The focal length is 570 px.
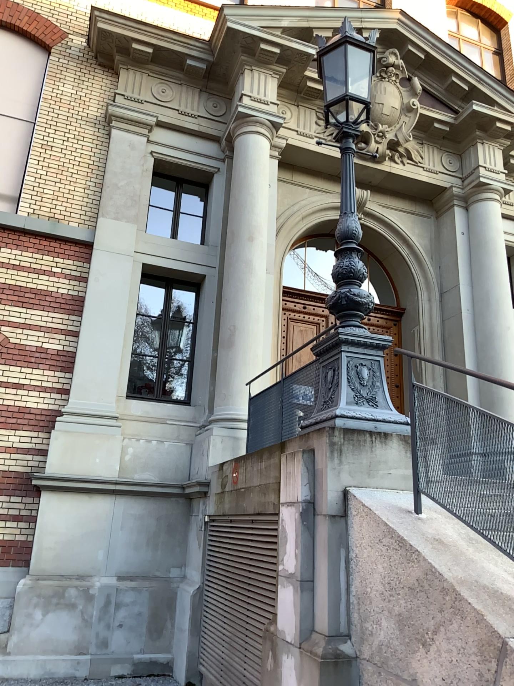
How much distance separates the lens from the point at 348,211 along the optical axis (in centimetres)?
474

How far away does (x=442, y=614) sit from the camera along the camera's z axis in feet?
8.48

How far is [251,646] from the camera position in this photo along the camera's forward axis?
4.51 meters

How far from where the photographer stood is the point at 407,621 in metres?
2.84

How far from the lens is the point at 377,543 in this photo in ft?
10.5

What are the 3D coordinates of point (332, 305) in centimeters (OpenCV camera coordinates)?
(61, -24, 455)

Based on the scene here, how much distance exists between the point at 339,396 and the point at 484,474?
1.31 metres

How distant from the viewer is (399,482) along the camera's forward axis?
3.67m

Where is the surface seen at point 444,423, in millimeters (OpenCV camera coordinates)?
(1088, 506, 3277)

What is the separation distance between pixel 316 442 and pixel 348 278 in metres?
1.38

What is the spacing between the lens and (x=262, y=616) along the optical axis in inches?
174

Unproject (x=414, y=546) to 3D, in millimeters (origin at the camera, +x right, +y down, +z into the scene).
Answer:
(809, 1073, 2889)

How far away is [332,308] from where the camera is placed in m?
4.55

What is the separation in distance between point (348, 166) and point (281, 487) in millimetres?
2688

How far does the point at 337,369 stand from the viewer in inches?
164
